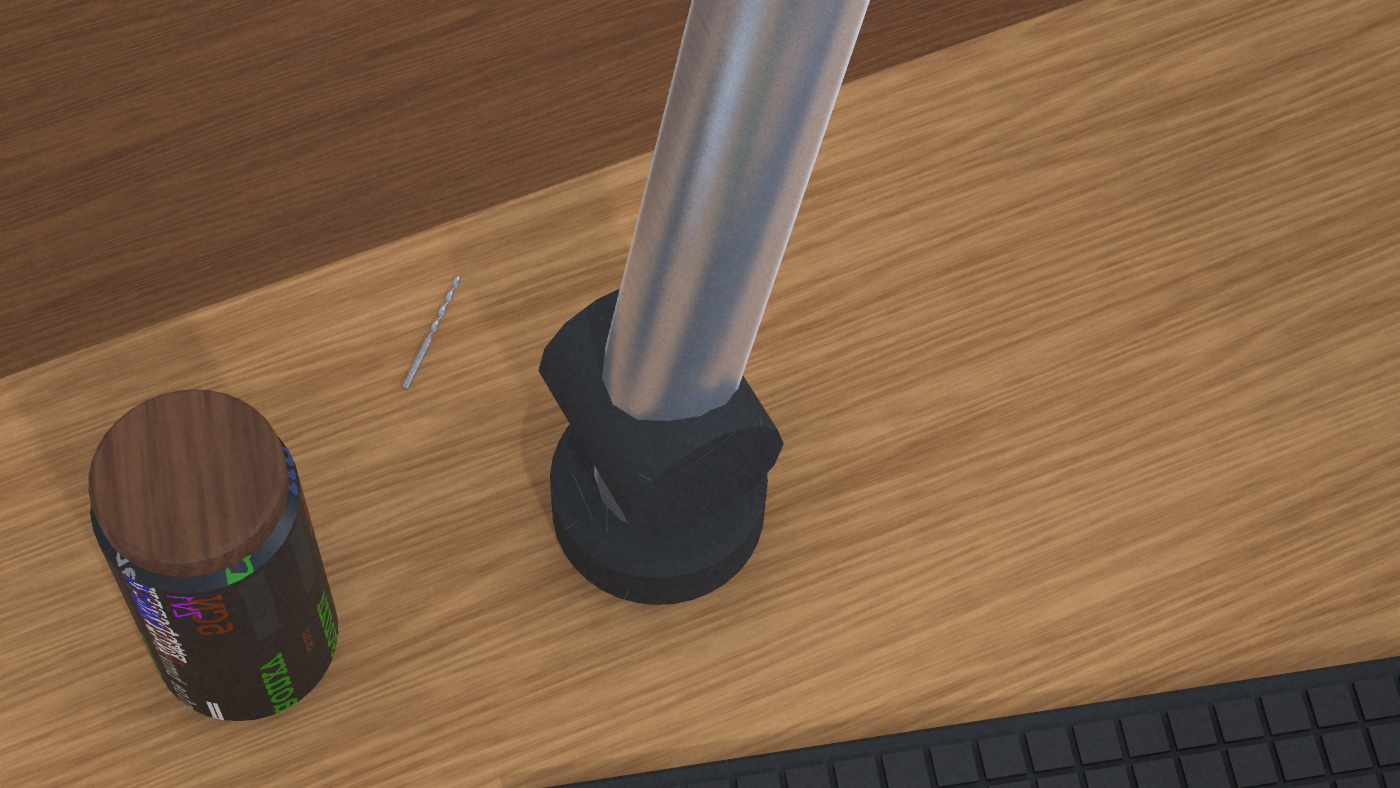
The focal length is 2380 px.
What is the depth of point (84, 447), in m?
0.99
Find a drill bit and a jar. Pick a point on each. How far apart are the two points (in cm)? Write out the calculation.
Drill bit: at (429, 337), depth ≈ 102.0 cm
Jar: at (214, 553), depth ≈ 81.1 cm
Gap in the image plane ≈ 9.3 cm
Depth gap = 102.0 - 81.1 = 20.9 cm
Total distance = sqrt(gap in the image plane^2 + depth gap^2) = sqrt(9.3^2 + 20.9^2) = 22.9 cm
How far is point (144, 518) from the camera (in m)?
0.81
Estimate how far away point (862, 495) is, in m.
0.99
